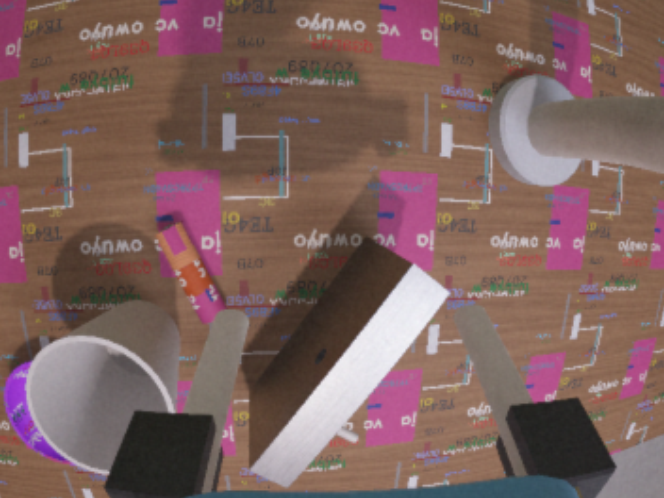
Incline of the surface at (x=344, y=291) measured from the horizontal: 90 degrees
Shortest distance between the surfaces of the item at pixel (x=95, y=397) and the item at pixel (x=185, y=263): 0.020 metres
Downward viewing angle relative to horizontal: 76 degrees
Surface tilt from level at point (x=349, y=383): 0 degrees
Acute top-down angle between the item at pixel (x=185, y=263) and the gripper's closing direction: 67 degrees
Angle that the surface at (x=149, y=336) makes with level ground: 83 degrees
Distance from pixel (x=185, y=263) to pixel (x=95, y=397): 0.112 metres
